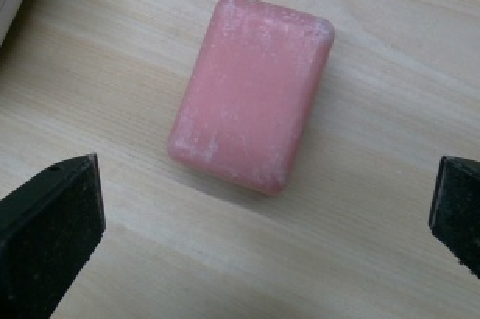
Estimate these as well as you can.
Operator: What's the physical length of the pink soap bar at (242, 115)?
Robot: 7.6 cm
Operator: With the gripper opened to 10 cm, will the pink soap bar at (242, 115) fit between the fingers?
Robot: yes
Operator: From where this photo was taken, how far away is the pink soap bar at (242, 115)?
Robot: 14.0 cm
